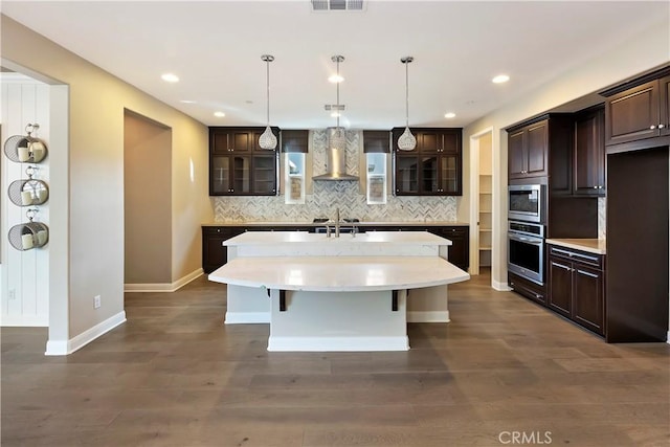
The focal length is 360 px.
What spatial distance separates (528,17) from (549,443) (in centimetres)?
272

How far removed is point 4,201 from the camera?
3.56 metres

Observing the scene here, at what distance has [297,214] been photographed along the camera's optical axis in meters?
6.99

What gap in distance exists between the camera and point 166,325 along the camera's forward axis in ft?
12.5

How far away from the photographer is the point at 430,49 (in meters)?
3.12

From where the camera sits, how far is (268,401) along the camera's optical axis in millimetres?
2371

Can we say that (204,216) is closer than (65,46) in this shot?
No

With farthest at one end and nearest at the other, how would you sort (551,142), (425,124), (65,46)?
(425,124) → (551,142) → (65,46)

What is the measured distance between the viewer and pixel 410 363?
291 centimetres

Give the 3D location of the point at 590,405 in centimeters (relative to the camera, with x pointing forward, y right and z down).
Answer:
(230, 162, 115)

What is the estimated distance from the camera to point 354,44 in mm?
3008

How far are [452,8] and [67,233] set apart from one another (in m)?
3.51

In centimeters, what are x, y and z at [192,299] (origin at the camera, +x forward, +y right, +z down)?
(476, -187, 100)

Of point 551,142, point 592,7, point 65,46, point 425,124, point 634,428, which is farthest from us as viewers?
point 425,124

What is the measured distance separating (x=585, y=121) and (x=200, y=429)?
15.4 feet

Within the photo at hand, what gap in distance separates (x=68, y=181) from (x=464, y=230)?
18.3ft

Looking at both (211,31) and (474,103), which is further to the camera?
(474,103)

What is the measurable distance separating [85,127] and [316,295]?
2.60 m

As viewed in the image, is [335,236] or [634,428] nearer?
[634,428]

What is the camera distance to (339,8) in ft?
7.98

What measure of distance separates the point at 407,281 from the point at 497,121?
3.80m

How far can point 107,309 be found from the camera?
3672mm

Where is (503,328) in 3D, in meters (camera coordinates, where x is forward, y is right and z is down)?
(3.70, 1.71, 1.07)
